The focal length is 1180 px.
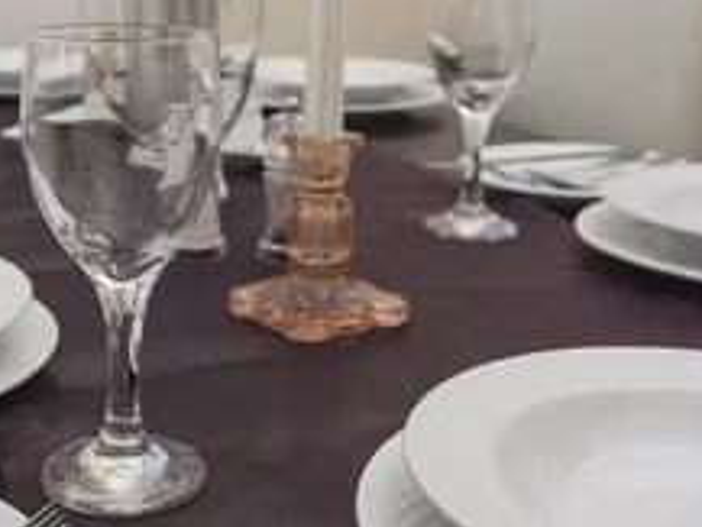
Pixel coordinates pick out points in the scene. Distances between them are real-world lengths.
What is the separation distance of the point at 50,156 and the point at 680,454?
29 centimetres

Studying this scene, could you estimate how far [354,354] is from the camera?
65cm

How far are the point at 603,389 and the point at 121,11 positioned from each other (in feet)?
1.48

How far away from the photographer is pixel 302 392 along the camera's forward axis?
23.2 inches

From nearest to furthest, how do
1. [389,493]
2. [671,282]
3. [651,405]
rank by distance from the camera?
[389,493]
[651,405]
[671,282]

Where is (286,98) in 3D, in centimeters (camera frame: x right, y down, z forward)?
(-8, -19, 134)

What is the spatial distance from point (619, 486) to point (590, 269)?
0.34m

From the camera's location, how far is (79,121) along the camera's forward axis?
1.48 ft

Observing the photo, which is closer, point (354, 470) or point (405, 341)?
point (354, 470)

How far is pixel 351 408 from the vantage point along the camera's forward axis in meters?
0.58

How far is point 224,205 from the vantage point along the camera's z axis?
0.94m

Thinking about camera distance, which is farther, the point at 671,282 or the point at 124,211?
the point at 671,282

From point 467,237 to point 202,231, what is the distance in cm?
19

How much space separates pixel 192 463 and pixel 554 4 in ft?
4.05

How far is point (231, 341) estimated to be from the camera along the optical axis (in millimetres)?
657

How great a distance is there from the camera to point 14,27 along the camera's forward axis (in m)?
1.94

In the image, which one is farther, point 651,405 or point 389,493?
point 651,405

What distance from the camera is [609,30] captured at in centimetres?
152

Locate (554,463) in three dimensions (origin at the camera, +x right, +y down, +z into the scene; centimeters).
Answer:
(8, 8, 49)

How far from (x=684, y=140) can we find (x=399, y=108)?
35cm

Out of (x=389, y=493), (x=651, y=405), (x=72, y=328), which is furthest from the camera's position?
(x=72, y=328)

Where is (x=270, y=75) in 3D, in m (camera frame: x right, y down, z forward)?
(-0.10, -0.23, 1.46)

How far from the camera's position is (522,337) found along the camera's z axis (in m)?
0.69
